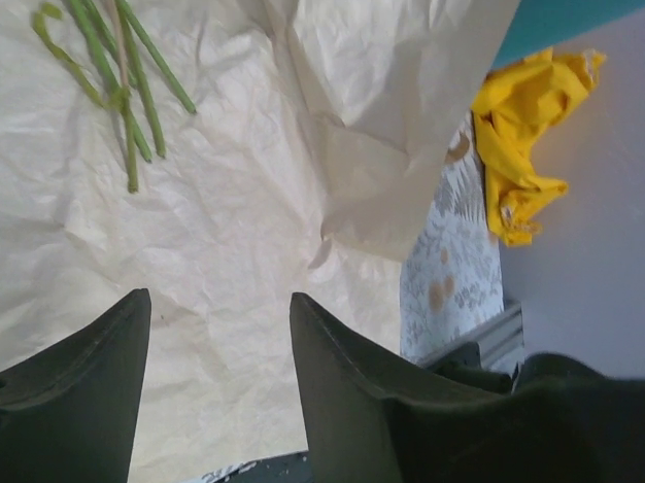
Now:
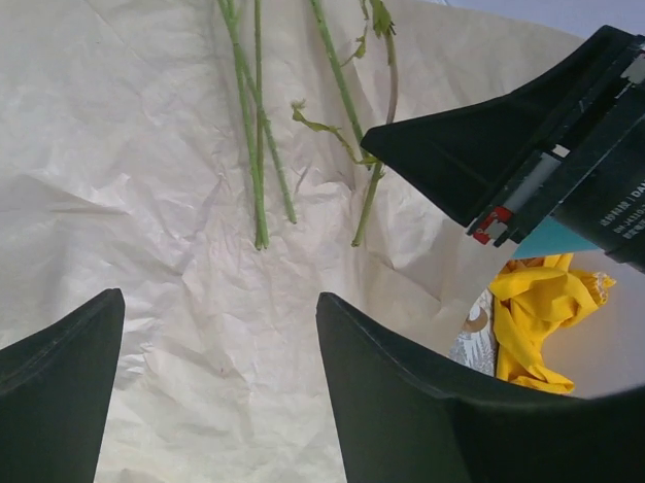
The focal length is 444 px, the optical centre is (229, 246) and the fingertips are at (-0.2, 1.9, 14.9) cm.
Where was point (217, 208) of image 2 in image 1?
[89, 118]
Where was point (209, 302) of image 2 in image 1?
[119, 243]
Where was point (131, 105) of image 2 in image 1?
out of view
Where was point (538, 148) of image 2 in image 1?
out of view
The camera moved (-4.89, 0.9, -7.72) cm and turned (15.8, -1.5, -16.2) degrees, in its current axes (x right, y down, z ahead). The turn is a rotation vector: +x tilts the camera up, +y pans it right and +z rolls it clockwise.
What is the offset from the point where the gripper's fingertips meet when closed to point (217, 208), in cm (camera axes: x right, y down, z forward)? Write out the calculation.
Match in image 1: (89, 118)
Lens distortion: small
With the camera's turn undone = (89, 118) rotated by (-15.8, 1.5, 16.2) degrees = (130, 213)
Disparity in x = 130 - 217 = -87 px
Pixels from centre = 130 - 229 = -99 px
Depth = (focal length * move right - pixels from centre * move ahead) / disparity = (444 * (-4.89) - (-99) * (-7.72)) / (-87) = (-2171.16 - 764.28) / (-87) = -2935.44 / (-87) = 33.7 cm
Right of the camera = (x - centre x) * depth / focal length = (217 - 229) * 33.7 / 444 = -0.9 cm
Down from the camera = (y - centre y) * depth / focal length = (208 - 246) * 33.7 / 444 = -2.9 cm
From the fingertips = (right, down, depth) - fingertips = (-0.9, -2.9, 33.7) - (-0.2, 1.9, 14.9) = (-0.7, -4.8, 18.8) cm
Would the fingertips close on that exact spot? no
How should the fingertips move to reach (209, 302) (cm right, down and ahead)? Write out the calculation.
Match in image 1: (119, 243)
Lens distortion: small
With the camera's turn undone = (119, 243) rotated by (-15.8, 1.5, 16.2) degrees = (116, 336)
Disparity in x = 116 - 209 = -93 px
Pixels from centre = 116 - 229 = -113 px
Depth = (focal length * move right - pixels from centre * move ahead) / disparity = (444 * (-4.89) - (-113) * (-7.72)) / (-93) = (-2171.16 - 872.36) / (-93) = -3043.52 / (-93) = 32.7 cm
Right of the camera = (x - centre x) * depth / focal length = (209 - 229) * 32.7 / 444 = -1.5 cm
Down from the camera = (y - centre y) * depth / focal length = (302 - 246) * 32.7 / 444 = 4.1 cm
From the fingertips = (right, down, depth) - fingertips = (-1.5, 4.1, 32.7) - (-0.2, 1.9, 14.9) = (-1.3, 2.2, 17.8) cm
Would the fingertips close on that exact spot? no
